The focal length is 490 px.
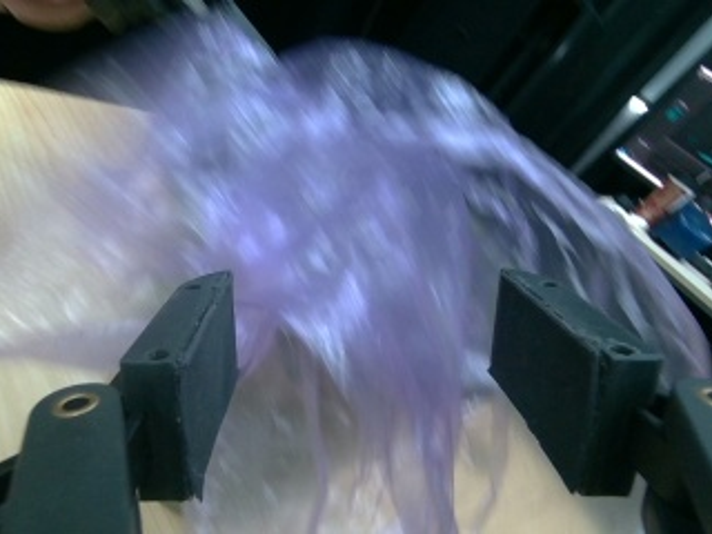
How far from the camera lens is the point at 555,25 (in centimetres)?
159.3

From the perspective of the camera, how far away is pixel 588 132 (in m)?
1.997

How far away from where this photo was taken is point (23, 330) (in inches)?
12.07

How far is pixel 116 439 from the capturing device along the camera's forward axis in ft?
0.184

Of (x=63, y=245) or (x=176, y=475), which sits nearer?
(x=176, y=475)

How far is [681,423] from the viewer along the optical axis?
2.52 inches

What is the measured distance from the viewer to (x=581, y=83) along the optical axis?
1.911m

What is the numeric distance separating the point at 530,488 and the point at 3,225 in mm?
528

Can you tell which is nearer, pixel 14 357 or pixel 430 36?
pixel 14 357

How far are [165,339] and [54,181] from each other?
431 millimetres

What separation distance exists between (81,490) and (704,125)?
1.973 metres

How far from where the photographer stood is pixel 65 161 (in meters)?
0.444

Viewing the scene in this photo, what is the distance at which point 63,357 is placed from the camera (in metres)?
0.309

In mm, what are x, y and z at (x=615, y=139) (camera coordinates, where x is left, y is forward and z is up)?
(-971, 1880, 482)

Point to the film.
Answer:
(354, 256)

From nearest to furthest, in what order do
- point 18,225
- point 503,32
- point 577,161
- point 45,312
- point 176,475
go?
point 176,475 < point 45,312 < point 18,225 < point 503,32 < point 577,161

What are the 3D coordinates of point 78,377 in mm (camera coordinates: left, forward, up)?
(183, 306, -73)

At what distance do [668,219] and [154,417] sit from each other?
1663mm
